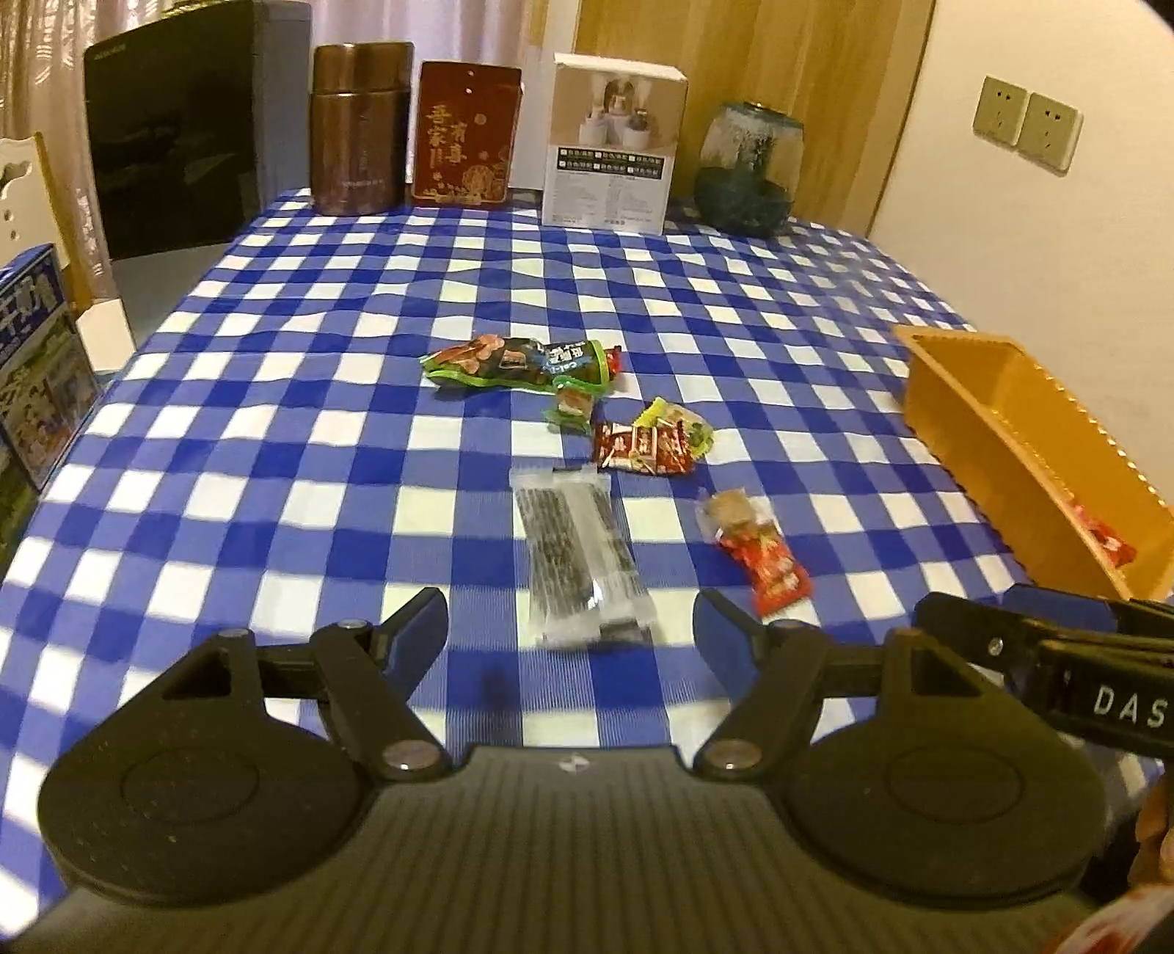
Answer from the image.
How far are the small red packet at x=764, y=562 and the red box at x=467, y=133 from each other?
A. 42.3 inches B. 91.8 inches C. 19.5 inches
C
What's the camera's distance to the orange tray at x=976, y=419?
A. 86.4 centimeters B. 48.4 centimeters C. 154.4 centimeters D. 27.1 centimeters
D
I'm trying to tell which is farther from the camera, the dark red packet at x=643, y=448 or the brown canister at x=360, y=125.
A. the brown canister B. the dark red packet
A
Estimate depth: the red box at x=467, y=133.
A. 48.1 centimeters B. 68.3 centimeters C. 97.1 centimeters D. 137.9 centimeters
A
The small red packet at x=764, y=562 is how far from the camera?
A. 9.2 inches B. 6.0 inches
A
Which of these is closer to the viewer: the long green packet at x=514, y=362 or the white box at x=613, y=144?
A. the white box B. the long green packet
B
